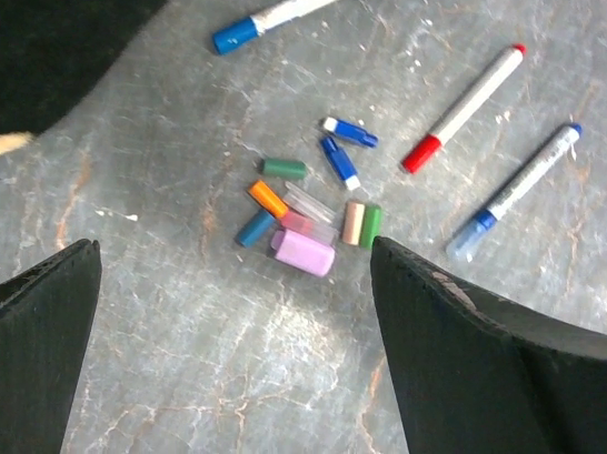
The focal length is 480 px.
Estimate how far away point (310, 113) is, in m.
0.358
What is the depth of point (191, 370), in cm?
36.7
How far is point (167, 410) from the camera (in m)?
0.368
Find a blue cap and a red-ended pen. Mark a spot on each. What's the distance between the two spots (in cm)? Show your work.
Blue cap: at (240, 32), depth ~ 34.3 cm
Red-ended pen: at (508, 60), depth ~ 34.8 cm
Offset across the image ~ 19.6 cm
Depth offset = 34.8 - 34.3 = 0.5 cm
Distance = sqrt(offset across the image**2 + depth offset**2) = sqrt(19.6**2 + 0.5**2) = 19.6 cm
